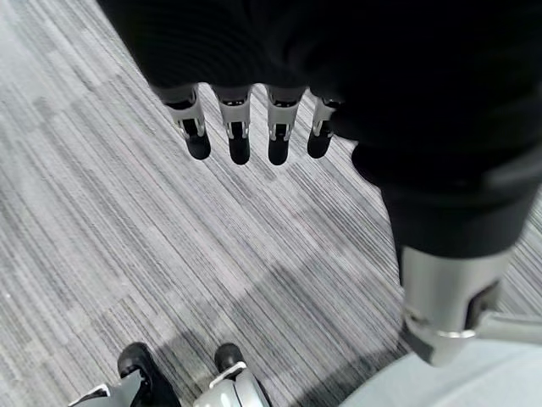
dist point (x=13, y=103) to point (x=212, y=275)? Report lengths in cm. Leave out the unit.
66.8

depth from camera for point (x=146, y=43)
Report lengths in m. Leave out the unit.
0.063

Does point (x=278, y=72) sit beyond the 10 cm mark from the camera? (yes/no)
no

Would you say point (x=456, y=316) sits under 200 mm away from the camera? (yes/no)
yes

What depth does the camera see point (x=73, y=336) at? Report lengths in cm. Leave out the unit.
55.5

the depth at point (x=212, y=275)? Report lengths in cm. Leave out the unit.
58.9

